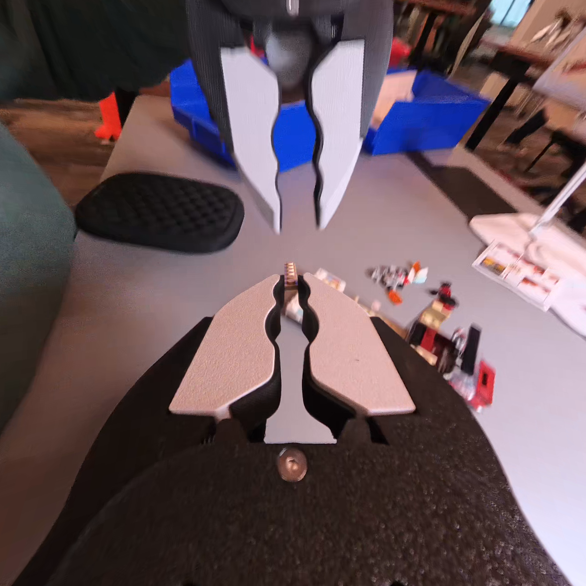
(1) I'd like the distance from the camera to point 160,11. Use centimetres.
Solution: 17.7 centimetres
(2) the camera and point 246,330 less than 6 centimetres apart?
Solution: no
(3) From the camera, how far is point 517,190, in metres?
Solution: 0.506 metres
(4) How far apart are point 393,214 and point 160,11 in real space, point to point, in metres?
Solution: 0.342 metres
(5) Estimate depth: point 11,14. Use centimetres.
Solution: 20.1 centimetres
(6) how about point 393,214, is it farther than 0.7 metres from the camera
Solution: no
